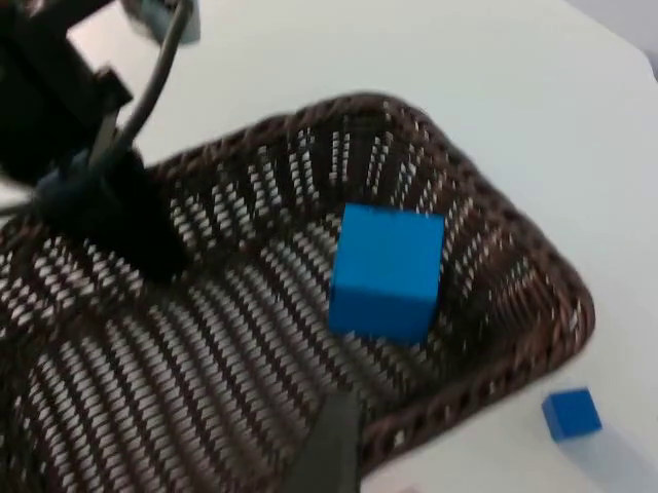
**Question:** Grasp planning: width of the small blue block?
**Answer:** Something like 0.034 m.

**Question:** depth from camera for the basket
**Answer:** I'd estimate 0.435 m.

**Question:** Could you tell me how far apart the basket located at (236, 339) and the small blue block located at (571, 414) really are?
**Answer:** About 0.236 m.

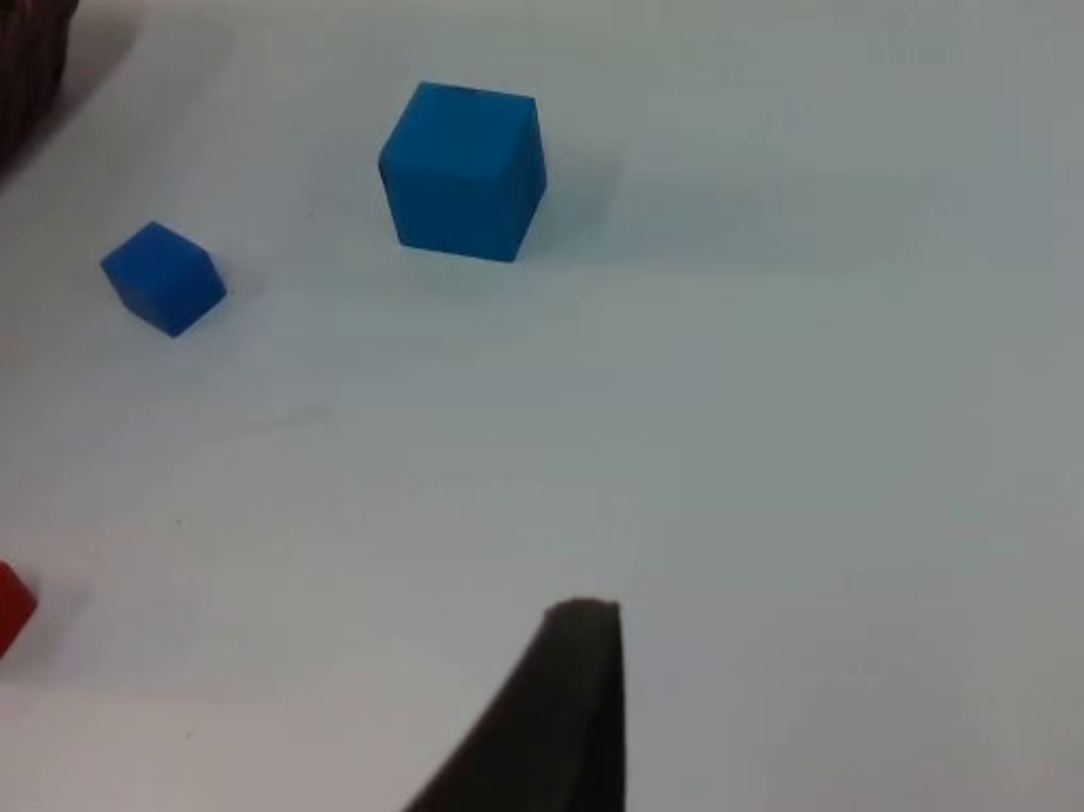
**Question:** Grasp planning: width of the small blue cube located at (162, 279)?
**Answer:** Something like 0.037 m.

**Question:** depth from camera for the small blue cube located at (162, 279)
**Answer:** I'd estimate 0.496 m.

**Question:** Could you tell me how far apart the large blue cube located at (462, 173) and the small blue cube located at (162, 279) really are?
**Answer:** About 0.120 m.

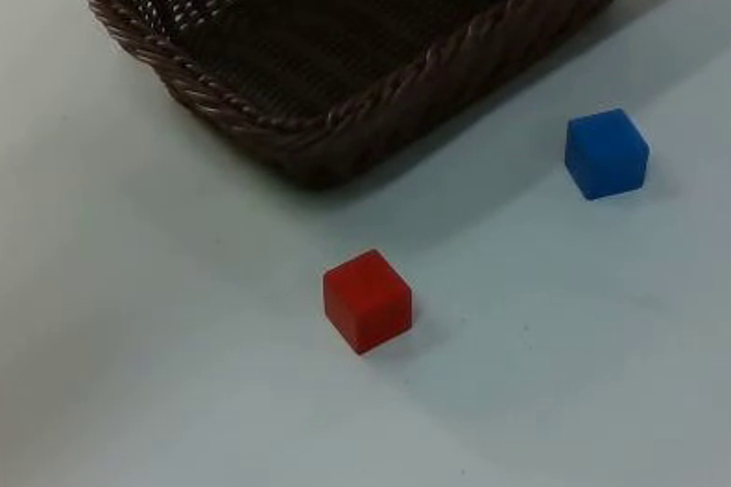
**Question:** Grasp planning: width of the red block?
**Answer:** Something like 0.039 m.

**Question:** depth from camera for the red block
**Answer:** I'd estimate 0.484 m.

